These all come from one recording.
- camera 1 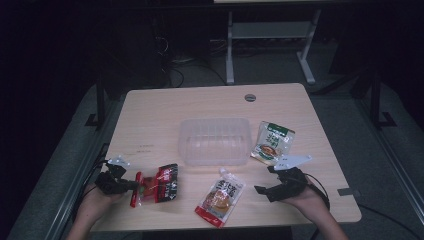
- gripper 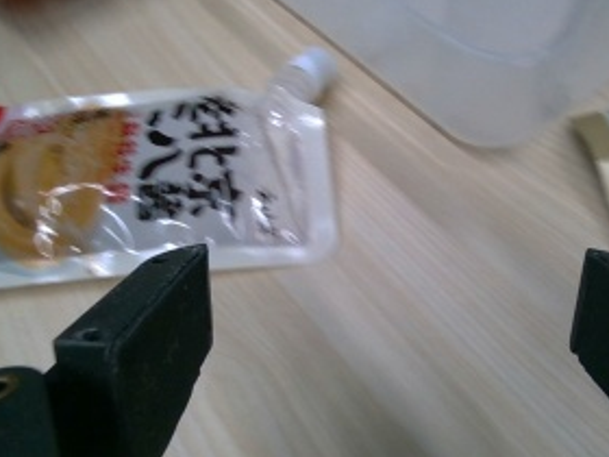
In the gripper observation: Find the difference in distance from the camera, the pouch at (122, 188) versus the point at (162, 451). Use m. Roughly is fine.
0.10
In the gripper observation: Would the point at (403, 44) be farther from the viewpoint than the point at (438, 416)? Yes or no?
Yes
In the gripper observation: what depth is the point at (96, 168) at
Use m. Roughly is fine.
0.18
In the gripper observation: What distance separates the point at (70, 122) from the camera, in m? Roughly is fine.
0.19
